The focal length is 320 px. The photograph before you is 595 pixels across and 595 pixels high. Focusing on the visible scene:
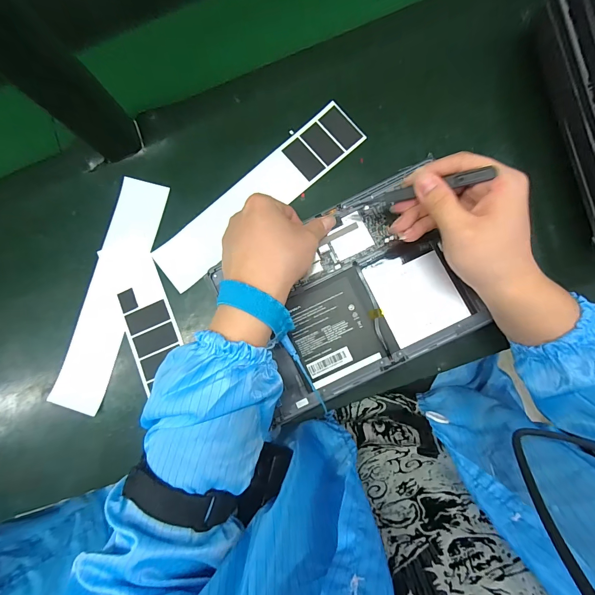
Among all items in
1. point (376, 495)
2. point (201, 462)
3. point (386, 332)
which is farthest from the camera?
point (386, 332)

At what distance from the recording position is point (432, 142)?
34.8 centimetres

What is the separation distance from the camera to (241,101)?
1.214 ft

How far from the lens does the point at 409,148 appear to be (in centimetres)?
34.5

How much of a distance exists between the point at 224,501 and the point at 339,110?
1.288ft

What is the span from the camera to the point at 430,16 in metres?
0.369

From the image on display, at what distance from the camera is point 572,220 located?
331 mm

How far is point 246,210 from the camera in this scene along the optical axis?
0.268 meters

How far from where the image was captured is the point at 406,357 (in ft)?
0.993

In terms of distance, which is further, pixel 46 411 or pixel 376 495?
pixel 46 411

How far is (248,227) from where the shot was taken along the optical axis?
0.842 feet

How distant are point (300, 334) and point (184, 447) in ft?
0.464

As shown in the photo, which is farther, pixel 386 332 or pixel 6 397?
pixel 6 397

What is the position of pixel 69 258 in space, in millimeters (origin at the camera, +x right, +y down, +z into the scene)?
(-257, -44, 365)

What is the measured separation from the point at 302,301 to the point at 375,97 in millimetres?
240

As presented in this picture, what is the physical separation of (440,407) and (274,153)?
1.057 ft

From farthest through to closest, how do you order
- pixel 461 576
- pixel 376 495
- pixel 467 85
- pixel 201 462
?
1. pixel 467 85
2. pixel 376 495
3. pixel 201 462
4. pixel 461 576

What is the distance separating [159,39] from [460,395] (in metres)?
0.544

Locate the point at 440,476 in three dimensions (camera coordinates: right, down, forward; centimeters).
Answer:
(10.9, 13.7, 24.6)

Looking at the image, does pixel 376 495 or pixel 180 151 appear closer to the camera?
pixel 376 495

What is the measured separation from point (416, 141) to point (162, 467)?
0.381 metres

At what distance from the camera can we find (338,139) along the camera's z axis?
1.183 ft

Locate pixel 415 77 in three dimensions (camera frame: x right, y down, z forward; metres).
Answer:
(0.131, -0.243, 0.357)
